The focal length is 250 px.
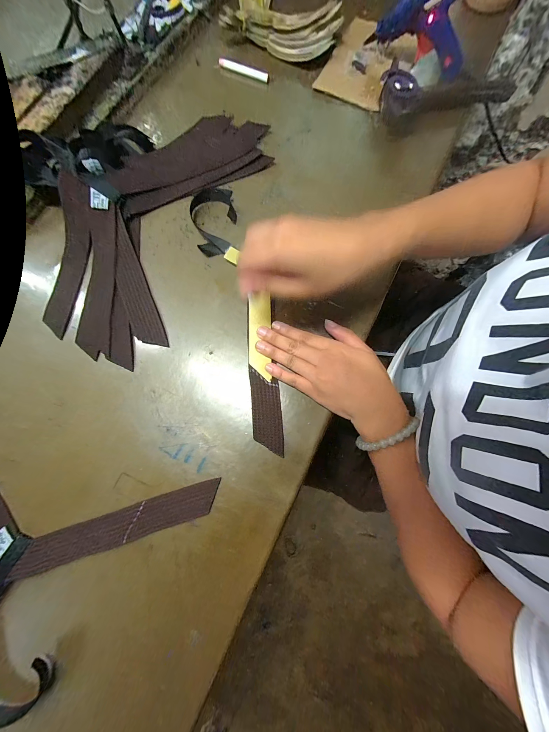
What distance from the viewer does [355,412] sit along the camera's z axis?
24.5 centimetres

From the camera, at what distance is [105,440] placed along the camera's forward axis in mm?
275

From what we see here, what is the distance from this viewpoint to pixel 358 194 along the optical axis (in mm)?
384

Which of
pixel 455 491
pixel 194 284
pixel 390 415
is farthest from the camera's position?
pixel 194 284

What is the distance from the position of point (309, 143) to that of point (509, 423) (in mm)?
438

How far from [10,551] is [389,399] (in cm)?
40.8

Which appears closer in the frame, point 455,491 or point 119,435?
point 455,491

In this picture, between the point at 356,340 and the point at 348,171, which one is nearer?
the point at 356,340

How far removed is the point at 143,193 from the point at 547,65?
581 mm

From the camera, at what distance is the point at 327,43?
37.9 cm

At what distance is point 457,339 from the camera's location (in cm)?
22.0

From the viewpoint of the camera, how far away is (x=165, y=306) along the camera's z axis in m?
0.311

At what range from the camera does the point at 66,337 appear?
1.009ft

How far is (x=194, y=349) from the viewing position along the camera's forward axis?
0.302 metres

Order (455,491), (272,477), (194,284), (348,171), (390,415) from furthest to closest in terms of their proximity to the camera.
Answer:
(348,171), (194,284), (272,477), (390,415), (455,491)

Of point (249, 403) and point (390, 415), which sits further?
point (249, 403)

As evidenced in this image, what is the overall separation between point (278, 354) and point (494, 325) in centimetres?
18.8

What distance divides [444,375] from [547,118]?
50.2 cm

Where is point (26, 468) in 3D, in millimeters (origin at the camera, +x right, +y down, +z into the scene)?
(-266, 110, 270)

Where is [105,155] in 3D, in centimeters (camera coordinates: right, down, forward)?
(-22.4, -27.9, 33.3)

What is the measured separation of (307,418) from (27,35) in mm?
801

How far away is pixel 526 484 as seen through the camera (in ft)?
0.468

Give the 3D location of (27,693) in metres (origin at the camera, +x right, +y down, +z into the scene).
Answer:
(-0.226, 0.299, 0.231)
